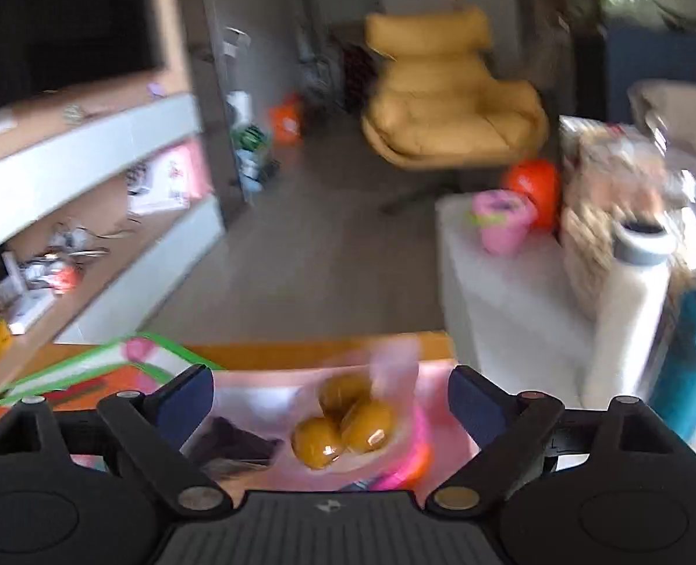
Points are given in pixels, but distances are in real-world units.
| spatial distance pixel [558, 175] to pixel [222, 362] | 0.7 meters. |
| range delta pixel [681, 92] minus pixel [558, 175] | 0.5 meters. |
| pixel [222, 362] distance from lens | 0.4 meters. |
| pixel [198, 64] depth estimate | 2.0 meters. |
| depth of pixel [605, 34] | 1.4 meters. |
| measured depth of pixel [203, 113] | 2.0 meters. |
| pixel [209, 117] camera range | 2.1 meters. |
